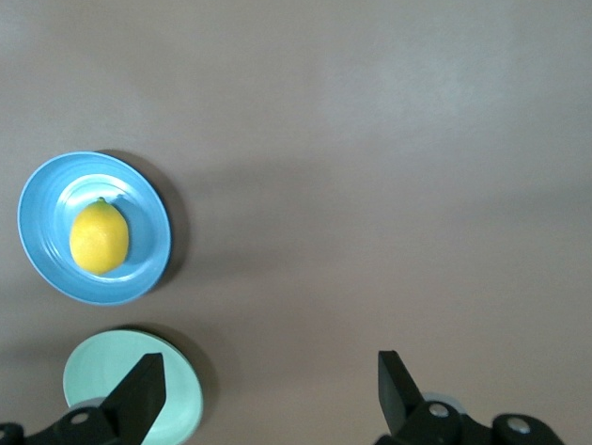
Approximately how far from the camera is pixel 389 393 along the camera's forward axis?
0.130 m

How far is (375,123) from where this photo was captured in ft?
1.389

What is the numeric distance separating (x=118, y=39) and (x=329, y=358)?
483 millimetres

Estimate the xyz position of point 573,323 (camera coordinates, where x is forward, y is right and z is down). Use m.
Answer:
(0.455, 0.352, 0.127)

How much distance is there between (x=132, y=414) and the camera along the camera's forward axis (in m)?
0.119

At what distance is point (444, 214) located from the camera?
0.439 meters

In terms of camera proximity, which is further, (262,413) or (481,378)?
(262,413)

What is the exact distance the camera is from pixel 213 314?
1.632 ft

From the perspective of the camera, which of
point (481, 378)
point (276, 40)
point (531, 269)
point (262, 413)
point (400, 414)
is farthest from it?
point (262, 413)

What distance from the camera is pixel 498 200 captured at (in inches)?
16.94

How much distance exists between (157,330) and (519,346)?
489 millimetres

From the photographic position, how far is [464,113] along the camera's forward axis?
0.412 metres

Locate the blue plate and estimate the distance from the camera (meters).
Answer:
[49,270], 0.482 meters

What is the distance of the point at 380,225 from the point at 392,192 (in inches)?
1.69

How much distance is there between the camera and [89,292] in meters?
0.486

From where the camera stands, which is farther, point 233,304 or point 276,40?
point 233,304

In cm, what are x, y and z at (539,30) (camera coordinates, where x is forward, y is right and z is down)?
(38.6, 26.1, -20.5)

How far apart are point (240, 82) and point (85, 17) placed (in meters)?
0.198
